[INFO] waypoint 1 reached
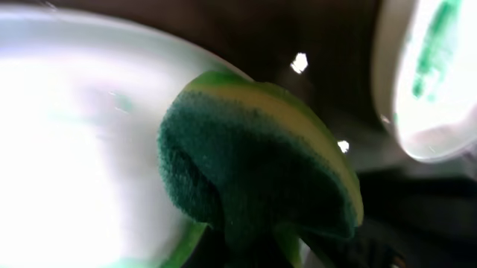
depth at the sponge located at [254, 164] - 8.2 cm.
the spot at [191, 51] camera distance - 8.8 cm.
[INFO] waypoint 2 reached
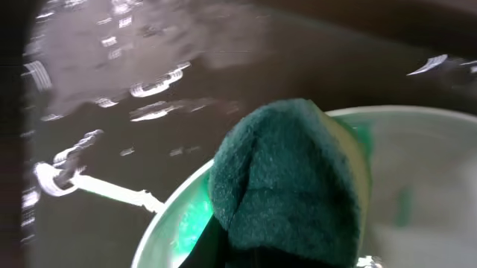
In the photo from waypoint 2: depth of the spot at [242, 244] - 6.9 cm.
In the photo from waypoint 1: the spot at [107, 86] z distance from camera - 8.1 cm.
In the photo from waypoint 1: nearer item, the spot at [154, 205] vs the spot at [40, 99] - The spot at [40, 99].
